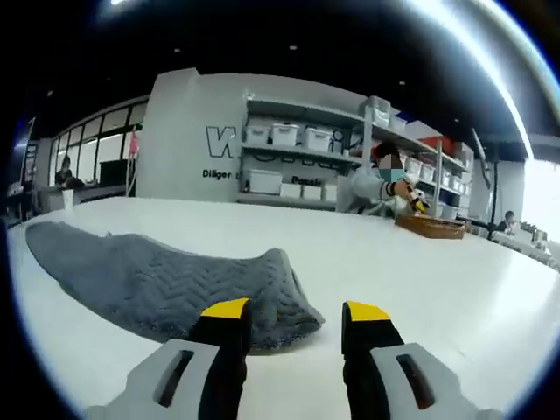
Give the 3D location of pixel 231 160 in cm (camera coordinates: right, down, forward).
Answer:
(-81.8, -81.4, 242.7)

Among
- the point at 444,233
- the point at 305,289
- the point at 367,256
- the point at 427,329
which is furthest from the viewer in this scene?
the point at 444,233

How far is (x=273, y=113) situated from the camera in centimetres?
221.0

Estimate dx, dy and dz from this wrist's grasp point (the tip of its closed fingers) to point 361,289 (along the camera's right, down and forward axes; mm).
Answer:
(90, 44, 105)

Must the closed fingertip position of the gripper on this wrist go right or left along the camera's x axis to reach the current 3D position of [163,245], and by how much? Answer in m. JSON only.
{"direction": "left", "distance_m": 0.249}

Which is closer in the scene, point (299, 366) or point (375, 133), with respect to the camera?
point (299, 366)

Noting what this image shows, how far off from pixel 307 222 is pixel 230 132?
7.504 feet

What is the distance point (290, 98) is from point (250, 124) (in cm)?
73.4

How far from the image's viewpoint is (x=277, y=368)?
10.4cm

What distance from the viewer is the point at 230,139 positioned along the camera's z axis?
2.363 m

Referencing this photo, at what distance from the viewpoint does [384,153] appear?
51.11 inches

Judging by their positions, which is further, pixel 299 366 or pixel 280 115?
pixel 280 115

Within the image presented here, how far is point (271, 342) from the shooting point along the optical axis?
0.403 feet

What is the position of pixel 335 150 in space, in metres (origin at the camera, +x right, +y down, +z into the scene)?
(0.700, -1.034, 2.648)

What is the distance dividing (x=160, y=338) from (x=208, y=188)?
8.589 feet

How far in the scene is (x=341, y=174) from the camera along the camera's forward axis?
8.888 feet

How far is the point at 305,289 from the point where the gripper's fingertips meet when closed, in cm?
10.6

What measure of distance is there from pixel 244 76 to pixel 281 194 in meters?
1.982

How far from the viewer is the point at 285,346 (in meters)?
0.130

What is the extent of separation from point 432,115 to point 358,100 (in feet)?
5.373

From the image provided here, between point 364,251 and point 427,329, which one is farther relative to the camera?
point 364,251

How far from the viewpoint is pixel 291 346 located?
0.130 m

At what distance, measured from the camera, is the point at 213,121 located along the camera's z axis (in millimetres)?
2251

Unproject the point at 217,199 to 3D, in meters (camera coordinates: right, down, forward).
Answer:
(-1.030, -0.277, 2.496)

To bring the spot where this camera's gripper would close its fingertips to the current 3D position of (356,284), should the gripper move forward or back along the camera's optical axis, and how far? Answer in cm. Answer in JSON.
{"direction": "forward", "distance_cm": 11.7}

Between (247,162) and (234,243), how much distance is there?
2.311m

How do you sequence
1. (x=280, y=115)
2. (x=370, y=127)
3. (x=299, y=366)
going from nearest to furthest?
(x=299, y=366) < (x=370, y=127) < (x=280, y=115)
